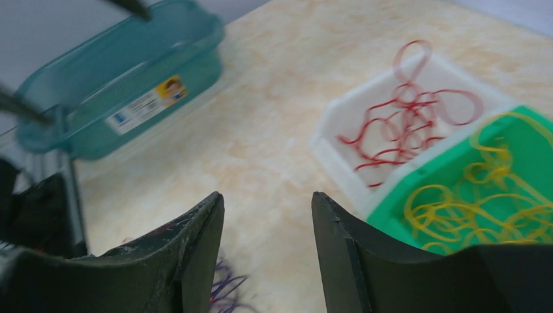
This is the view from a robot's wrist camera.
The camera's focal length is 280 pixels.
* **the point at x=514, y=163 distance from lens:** 268 millimeters.
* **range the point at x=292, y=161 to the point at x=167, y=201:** 184 millimeters.
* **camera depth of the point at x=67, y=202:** 430 millimeters.
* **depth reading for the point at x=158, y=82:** 424 millimeters.
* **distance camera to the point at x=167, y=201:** 395 millimeters.
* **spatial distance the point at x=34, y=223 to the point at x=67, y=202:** 63 millimeters.
